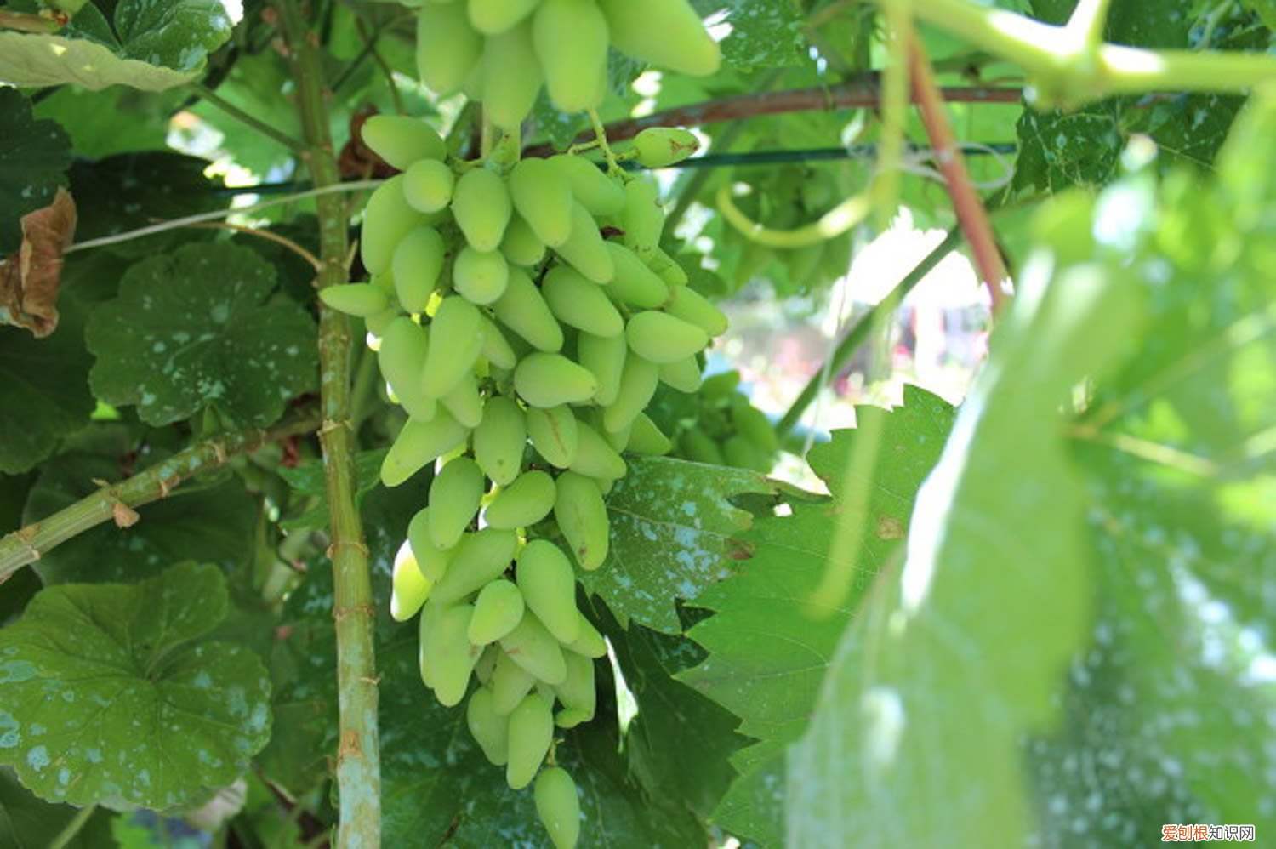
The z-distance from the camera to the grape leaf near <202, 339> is 86.2 centimetres.
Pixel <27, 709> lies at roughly 74.2 centimetres from the camera.
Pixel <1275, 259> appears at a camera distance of 47.2 centimetres.
